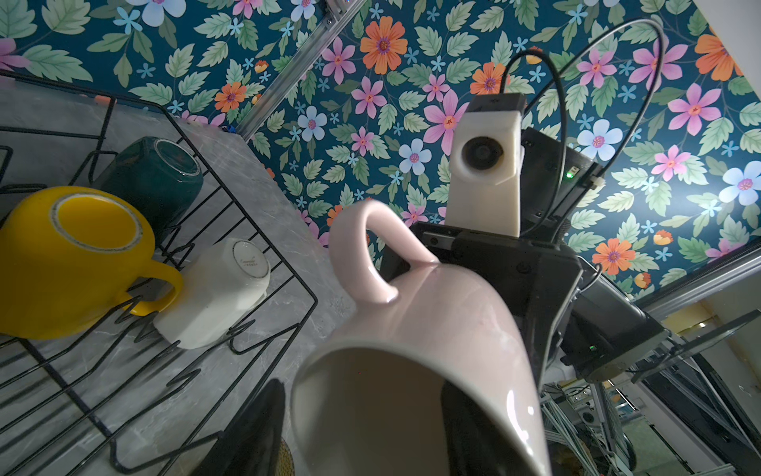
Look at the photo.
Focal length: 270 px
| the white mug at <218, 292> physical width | 7.6 cm |
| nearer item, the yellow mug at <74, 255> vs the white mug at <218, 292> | The yellow mug |
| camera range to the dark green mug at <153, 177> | 26.4 cm |
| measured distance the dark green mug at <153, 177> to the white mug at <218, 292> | 12.6 cm |
